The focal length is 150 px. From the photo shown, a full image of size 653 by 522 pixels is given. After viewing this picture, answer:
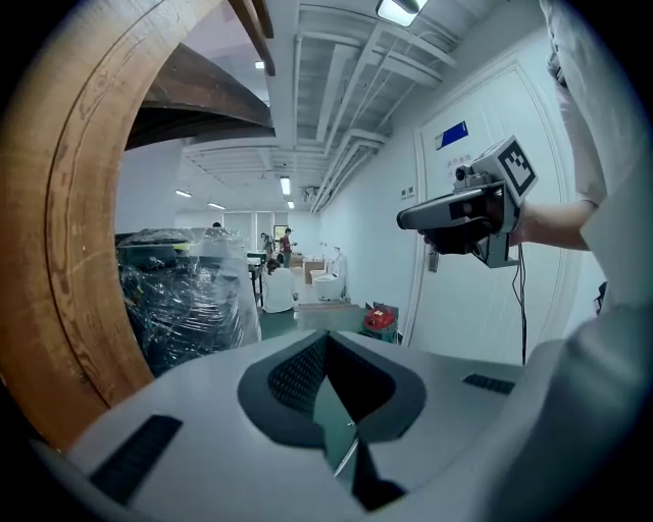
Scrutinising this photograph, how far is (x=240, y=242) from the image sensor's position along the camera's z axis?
2.522ft

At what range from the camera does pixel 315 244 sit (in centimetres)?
484.7

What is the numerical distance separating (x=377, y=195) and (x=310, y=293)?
2.479 metres

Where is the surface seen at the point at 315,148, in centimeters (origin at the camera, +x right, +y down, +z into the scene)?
(-15.2, -163.9, 198.2)

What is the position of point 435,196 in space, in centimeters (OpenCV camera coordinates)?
(82.7, -47.8, 97.7)

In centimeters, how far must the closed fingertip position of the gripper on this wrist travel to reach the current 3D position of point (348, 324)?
189.2

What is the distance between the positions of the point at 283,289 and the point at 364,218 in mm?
1608

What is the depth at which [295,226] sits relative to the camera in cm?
471.0

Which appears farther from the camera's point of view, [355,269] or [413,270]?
[355,269]

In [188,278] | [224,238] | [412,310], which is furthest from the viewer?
[412,310]

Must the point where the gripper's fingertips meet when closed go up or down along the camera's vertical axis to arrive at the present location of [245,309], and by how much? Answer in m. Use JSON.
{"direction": "down", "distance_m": 0.224}

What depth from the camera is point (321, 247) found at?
486.7 centimetres

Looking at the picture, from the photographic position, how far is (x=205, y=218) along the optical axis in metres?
4.165

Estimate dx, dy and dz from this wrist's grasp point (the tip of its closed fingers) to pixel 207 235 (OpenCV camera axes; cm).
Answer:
(-49.2, -15.2, 42.5)

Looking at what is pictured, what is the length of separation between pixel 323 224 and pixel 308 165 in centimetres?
192.1

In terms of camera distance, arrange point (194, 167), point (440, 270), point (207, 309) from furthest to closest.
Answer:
point (194, 167)
point (440, 270)
point (207, 309)

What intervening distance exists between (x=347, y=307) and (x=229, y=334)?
1.981 m

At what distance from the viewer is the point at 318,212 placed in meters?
4.736

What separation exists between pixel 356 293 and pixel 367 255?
814mm

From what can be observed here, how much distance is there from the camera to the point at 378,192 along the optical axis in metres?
1.877

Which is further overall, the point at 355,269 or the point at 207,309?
the point at 355,269

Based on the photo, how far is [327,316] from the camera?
202.0 centimetres

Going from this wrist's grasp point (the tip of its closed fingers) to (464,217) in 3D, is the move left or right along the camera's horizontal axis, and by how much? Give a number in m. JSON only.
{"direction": "right", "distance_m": 0.145}

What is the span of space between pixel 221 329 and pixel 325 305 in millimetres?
2177

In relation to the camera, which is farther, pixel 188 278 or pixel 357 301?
pixel 357 301

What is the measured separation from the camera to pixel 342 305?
258.7 cm

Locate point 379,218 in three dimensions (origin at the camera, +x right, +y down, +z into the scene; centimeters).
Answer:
(68.5, -52.4, 189.7)
